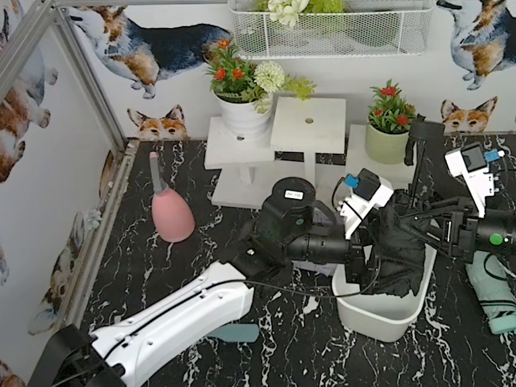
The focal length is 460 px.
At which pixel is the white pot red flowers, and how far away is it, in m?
(242, 95), 0.905 m
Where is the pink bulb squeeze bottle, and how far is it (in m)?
(174, 220), 0.998 m
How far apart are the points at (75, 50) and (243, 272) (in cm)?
75.6
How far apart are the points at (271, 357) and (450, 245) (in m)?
0.461
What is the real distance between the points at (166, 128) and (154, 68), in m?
0.201
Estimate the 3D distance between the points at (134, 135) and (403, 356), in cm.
90.8
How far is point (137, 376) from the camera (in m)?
0.447
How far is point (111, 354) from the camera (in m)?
0.439
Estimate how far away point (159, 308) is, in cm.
49.6
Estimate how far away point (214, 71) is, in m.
0.941
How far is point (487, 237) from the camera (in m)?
0.583
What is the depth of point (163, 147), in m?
1.232
